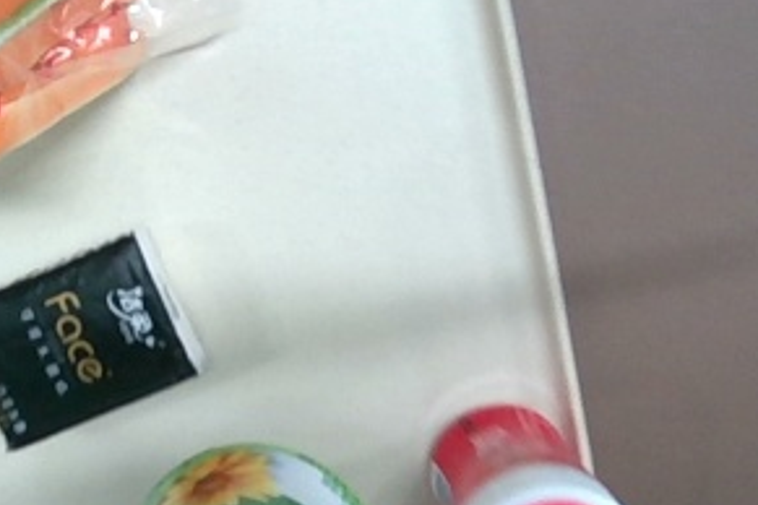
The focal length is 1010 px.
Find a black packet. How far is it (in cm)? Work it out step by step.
Pixel: (82, 337)
Edge pixels: (45, 271), (104, 413)
Span in the image = √((104 - 45)² + (413 - 271)²) = 154 px
Actual span ≈ 5.2 cm
Distance from the camera = focal length · actual span / span in the image = 1010 · 5.2 / 154 = 34.1 cm
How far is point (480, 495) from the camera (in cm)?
30.4
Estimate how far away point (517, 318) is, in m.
0.364
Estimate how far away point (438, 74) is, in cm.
34.9
